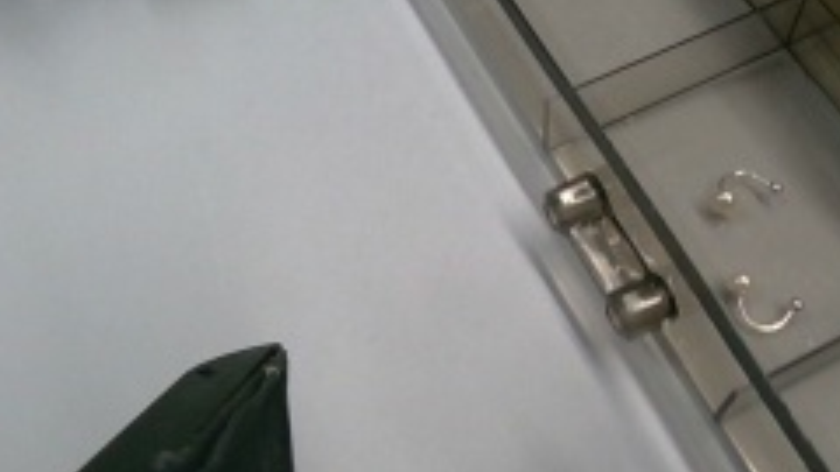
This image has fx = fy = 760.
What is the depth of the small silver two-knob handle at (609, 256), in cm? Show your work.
Actual span ≈ 3.4 cm
Edges: (561, 183), (655, 327)
Span in pixels = √((655 - 561)² + (327 - 183)²) = 172 px
Depth = focal length × actual span / span in pixels = 760 × 3.4 / 172 = 15.0 cm
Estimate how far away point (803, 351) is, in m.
0.157
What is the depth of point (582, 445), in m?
0.151
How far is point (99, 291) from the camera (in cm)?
16.4
